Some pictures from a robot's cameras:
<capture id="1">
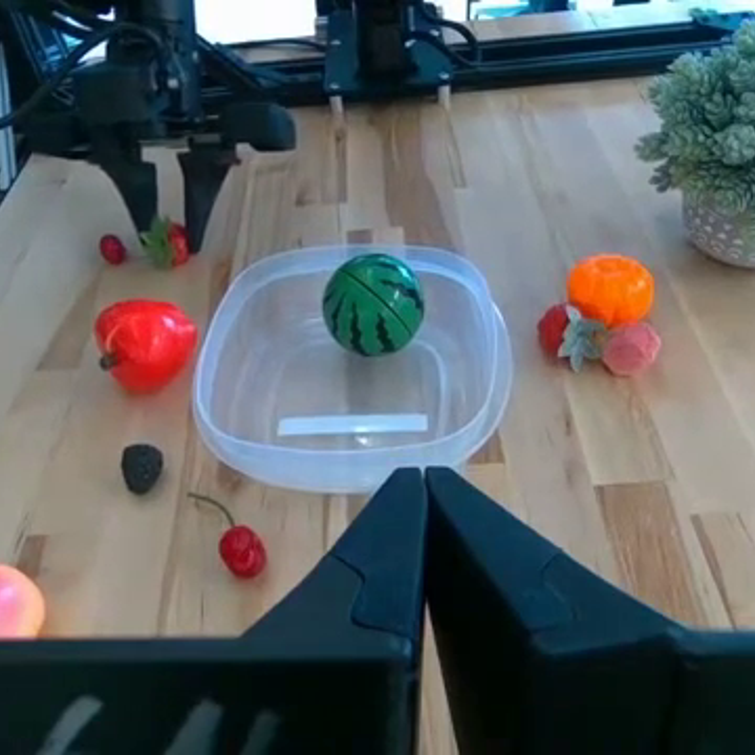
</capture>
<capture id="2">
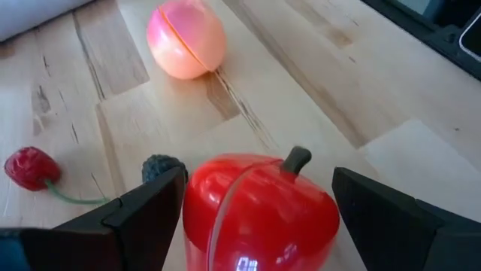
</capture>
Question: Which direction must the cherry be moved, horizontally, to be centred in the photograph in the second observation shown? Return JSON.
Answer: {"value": "right"}

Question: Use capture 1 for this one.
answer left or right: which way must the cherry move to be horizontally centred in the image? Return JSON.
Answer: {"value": "right"}

